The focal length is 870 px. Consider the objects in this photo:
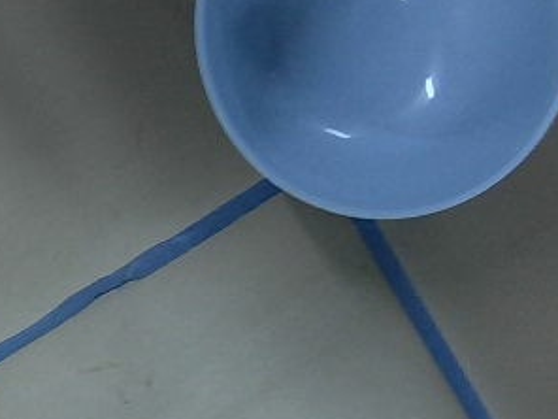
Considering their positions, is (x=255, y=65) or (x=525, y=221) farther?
(x=525, y=221)

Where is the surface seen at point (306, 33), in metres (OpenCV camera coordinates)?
(0.011, -0.076, 0.391)

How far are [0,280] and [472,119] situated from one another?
0.221m

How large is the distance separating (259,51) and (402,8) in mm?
65

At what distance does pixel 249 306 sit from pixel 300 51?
11.8 centimetres

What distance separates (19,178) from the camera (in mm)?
392

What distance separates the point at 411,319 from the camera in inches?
16.76

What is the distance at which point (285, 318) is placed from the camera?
41.6 centimetres

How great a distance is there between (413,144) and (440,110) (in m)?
0.019

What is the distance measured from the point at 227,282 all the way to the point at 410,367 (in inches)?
3.85

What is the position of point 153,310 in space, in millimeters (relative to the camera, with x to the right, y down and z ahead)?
(-58, 47, 406)

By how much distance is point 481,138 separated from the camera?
37.9 centimetres

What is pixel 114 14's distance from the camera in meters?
0.393

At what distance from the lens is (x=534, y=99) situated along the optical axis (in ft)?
1.250

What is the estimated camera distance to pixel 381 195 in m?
0.371

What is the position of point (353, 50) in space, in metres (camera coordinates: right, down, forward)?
(0.031, -0.069, 0.395)

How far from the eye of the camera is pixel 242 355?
16.30 inches

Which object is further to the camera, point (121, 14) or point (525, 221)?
point (525, 221)

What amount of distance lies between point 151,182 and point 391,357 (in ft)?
0.466

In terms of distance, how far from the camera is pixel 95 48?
1.289 feet
